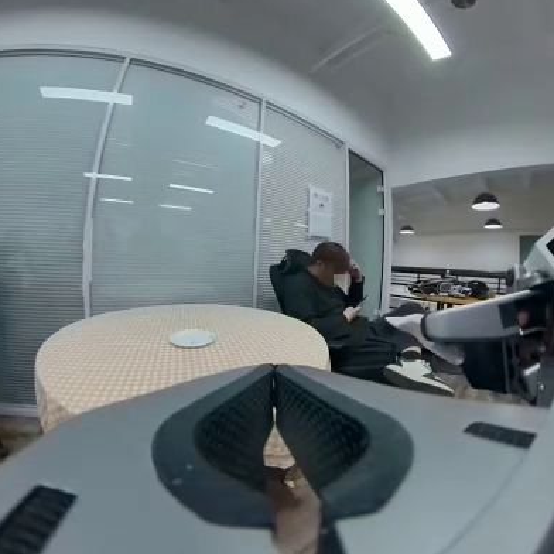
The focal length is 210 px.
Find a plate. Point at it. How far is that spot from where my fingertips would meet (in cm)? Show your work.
Where the fingertips would meet: at (279, 360), depth ≈ 11.0 cm
Plate: at (191, 341), depth ≈ 64.8 cm
Ahead = object depth − fingertip depth = 64.8 − 11.0 = 53.8 cm
Right of the fingertips ≈ -24.7 cm
Down from the fingertips ≈ 20.3 cm
Straight-line distance = √(ahead² + right² + down²) = √(53.8² + (-24.7)² + 20.3²) = 62.6 cm
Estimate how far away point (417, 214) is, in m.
4.016
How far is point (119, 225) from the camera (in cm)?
107.4
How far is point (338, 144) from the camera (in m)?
2.090
